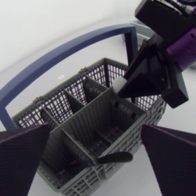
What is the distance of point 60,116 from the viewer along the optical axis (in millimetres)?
298

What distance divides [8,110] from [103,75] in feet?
0.977

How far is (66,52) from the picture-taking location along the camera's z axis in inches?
6.17

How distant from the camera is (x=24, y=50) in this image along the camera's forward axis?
62.6 centimetres

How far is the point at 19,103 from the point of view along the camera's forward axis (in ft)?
1.412

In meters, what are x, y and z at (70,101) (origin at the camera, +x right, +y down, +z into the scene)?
(-0.049, 0.007, 0.281)

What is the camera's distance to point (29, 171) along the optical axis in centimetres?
7.7

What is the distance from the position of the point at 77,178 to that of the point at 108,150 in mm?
49

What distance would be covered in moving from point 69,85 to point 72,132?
0.296 ft

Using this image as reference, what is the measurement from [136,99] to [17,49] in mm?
551

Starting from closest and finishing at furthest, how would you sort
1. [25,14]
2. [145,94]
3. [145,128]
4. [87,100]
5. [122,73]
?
[145,128], [145,94], [122,73], [87,100], [25,14]

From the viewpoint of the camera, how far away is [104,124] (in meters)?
0.288

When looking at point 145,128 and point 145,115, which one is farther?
point 145,115

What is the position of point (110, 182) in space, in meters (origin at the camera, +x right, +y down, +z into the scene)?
(0.022, 0.151, 0.255)

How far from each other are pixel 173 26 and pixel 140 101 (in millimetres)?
189

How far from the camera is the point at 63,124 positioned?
21.2 cm

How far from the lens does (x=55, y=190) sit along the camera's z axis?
147 mm

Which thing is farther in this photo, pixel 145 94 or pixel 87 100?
pixel 87 100

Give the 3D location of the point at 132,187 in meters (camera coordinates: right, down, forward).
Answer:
(0.061, 0.158, 0.242)

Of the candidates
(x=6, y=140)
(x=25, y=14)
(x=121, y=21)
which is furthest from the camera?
(x=121, y=21)

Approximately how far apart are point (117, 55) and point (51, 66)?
0.418 m

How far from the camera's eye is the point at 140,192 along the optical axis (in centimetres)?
23.4

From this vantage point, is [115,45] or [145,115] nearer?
[145,115]
